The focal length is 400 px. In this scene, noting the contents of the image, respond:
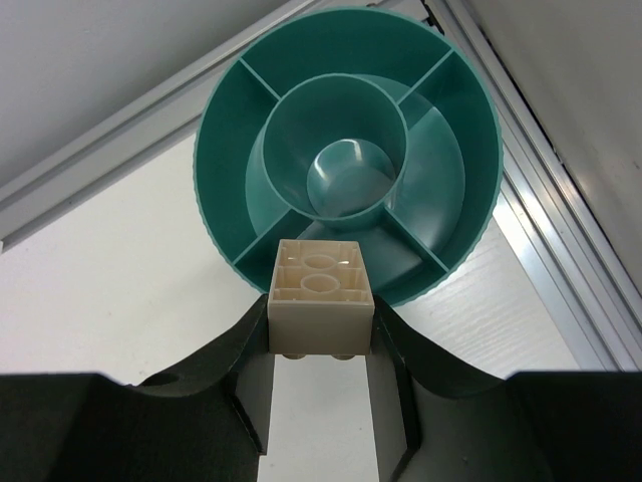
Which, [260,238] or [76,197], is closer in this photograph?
[260,238]

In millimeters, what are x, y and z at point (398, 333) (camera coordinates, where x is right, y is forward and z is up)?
(18, 100, -22)

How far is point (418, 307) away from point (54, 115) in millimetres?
312

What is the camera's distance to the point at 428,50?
188 millimetres

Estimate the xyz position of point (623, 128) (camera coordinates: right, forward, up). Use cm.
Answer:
(16.0, 21.1, 6.4)

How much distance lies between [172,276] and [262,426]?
0.722ft

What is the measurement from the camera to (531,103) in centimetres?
27.8

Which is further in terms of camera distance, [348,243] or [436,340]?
[436,340]

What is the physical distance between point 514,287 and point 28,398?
27.6cm

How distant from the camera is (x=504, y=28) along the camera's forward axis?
0.26 m

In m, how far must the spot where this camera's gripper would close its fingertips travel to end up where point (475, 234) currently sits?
0.08

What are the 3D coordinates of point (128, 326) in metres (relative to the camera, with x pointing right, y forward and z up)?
(-0.154, 0.302, -0.062)

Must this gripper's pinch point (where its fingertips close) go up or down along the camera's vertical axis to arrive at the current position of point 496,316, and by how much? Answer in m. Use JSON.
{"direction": "down", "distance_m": 0.026}

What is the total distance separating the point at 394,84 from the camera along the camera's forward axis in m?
0.22

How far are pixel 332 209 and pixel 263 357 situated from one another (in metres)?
0.15

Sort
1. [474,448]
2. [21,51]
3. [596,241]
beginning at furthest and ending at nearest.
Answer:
[596,241] → [21,51] → [474,448]

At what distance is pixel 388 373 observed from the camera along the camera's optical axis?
3.52 inches

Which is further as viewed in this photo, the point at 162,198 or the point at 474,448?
the point at 162,198

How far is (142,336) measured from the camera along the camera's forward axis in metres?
0.30

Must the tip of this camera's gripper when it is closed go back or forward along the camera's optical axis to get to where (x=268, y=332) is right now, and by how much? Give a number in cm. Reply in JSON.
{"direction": "back", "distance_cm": 3.0}

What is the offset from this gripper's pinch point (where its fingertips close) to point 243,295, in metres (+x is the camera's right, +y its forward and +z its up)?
(-0.060, 0.141, -0.015)

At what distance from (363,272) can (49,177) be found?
32.7cm

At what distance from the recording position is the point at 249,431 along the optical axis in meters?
0.08

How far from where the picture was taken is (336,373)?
0.917 feet

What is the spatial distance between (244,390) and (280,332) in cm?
4.7

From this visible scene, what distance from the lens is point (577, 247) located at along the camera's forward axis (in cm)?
26.8

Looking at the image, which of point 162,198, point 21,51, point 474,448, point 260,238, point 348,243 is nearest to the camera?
point 474,448
